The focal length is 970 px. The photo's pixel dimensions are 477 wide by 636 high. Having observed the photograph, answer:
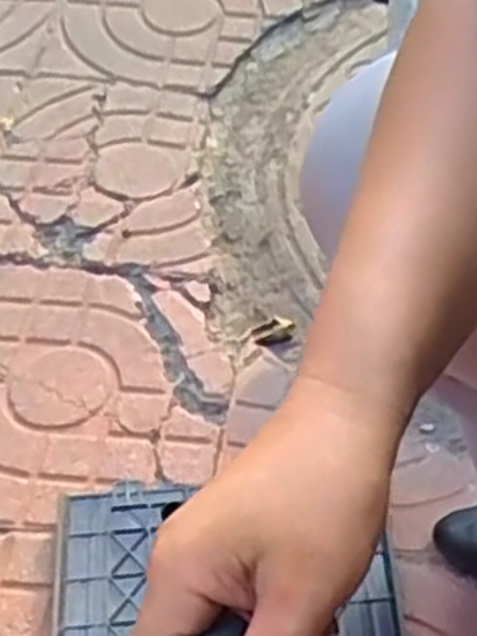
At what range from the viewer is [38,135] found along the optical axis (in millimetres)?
1098

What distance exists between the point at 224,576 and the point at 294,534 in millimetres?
27

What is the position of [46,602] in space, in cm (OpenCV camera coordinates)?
(-14.9, 21.9, 73.7)

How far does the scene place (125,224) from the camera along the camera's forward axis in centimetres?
101.4

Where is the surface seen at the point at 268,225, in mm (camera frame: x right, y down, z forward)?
(32, -94, 1042)

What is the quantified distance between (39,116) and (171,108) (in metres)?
0.144

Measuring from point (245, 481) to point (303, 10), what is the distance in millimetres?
1013

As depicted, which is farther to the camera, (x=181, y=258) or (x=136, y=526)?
(x=181, y=258)

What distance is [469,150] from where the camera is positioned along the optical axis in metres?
0.368

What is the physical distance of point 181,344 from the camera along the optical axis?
35.81 inches

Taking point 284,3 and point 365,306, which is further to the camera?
point 284,3

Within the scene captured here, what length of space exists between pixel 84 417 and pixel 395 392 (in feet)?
1.840

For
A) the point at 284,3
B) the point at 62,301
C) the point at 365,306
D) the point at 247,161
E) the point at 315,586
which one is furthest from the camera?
the point at 284,3

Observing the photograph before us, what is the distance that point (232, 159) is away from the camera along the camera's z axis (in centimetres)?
110.3

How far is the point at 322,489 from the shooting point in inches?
12.25

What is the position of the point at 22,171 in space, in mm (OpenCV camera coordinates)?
(-225, -148, 1067)

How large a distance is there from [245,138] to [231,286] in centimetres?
22.2

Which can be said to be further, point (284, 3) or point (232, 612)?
point (284, 3)

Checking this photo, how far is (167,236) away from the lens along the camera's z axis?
1003 mm

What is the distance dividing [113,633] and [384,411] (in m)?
0.452

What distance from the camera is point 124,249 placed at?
3.254 feet

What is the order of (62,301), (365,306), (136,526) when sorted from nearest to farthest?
(365,306)
(136,526)
(62,301)

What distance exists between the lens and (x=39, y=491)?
806mm
